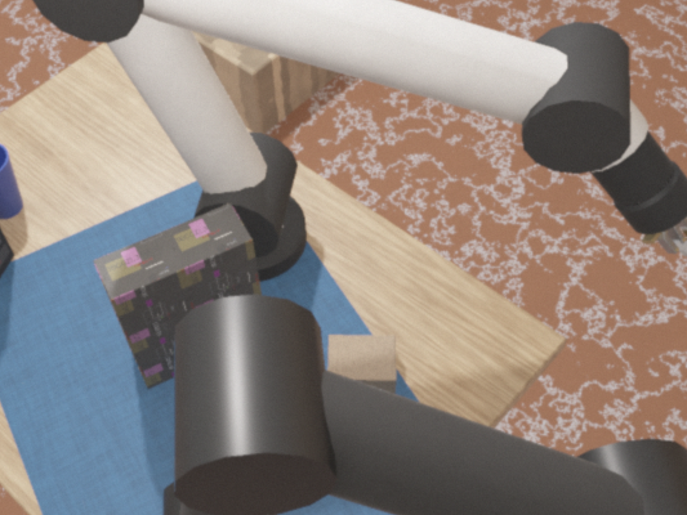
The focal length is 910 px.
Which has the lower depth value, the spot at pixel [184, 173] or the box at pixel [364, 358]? The box at pixel [364, 358]
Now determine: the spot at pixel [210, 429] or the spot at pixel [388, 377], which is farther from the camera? The spot at pixel [388, 377]
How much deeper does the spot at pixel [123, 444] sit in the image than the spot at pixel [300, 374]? ~437 mm
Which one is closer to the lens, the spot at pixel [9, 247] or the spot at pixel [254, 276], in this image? The spot at pixel [254, 276]
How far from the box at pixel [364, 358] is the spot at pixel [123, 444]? ~298 mm
